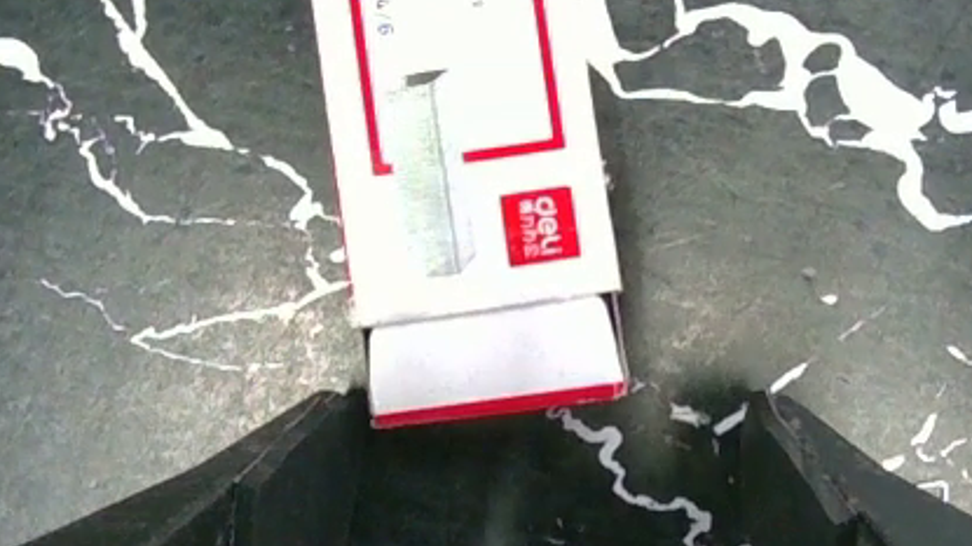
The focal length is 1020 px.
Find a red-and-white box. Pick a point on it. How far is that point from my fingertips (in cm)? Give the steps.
Where the fingertips would meet: pixel (543, 414), depth ≈ 14.9 cm
Red-and-white box: pixel (453, 71), depth ≈ 14.0 cm
Forward = object depth − fingertip depth = 14.0 − 14.9 = -0.9 cm
Right of the fingertips ≈ -1.2 cm
Down from the fingertips ≈ -4.8 cm
Straight-line distance = √(forward² + right² + down²) = √((-0.9)² + (-1.2)² + (-4.8)²) = 5.0 cm
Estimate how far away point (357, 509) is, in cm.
15.3
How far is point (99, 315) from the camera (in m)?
0.153
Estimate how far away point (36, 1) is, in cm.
15.5
